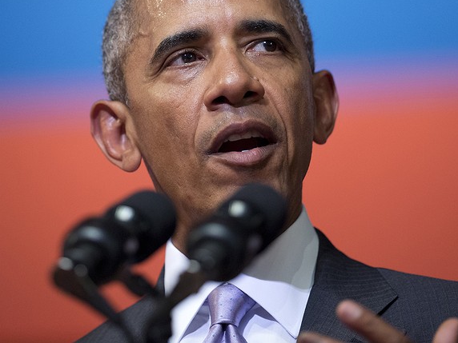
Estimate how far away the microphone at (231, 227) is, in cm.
215.7
